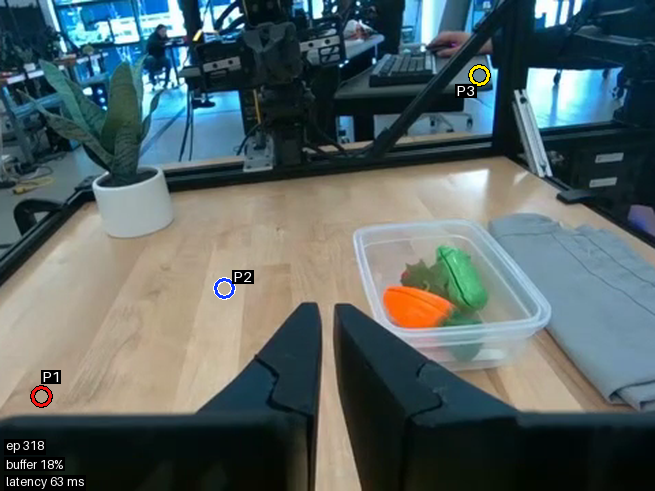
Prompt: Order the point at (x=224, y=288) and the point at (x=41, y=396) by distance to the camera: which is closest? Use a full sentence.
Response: Between the point at (x=41, y=396) and the point at (x=224, y=288), the nearer to the camera turns out to be the point at (x=41, y=396).

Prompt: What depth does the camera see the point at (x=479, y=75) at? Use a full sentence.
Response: From the look of it, the point at (x=479, y=75) is 1.019m from the camera.

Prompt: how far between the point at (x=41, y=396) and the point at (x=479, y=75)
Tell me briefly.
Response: The point at (x=41, y=396) and the point at (x=479, y=75) are 1.022m apart.

